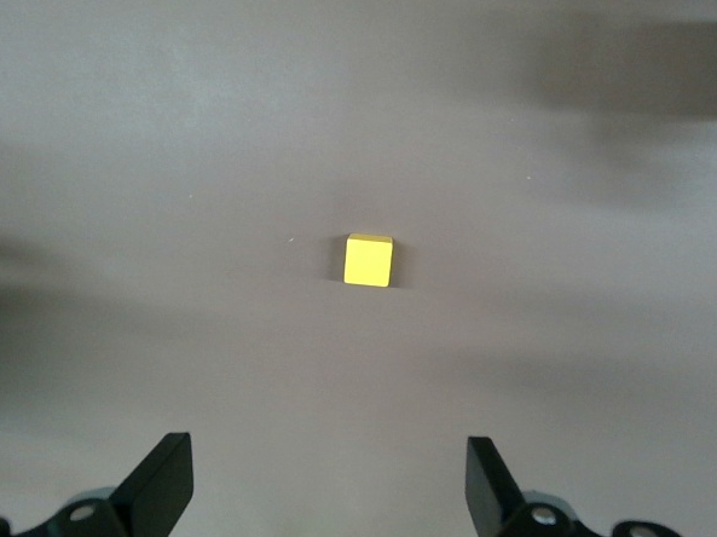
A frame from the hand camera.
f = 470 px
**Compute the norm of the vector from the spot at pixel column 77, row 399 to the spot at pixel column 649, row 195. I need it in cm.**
Around 76.4 cm, point to point.

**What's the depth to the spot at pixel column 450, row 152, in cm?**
Approximately 52.8 cm.

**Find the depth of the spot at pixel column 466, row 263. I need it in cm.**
It's 55.3 cm away.

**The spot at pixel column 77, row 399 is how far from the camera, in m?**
Somewhere near 0.631 m.

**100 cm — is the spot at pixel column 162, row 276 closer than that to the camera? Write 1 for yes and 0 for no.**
1

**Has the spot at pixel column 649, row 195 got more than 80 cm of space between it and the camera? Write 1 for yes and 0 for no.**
0

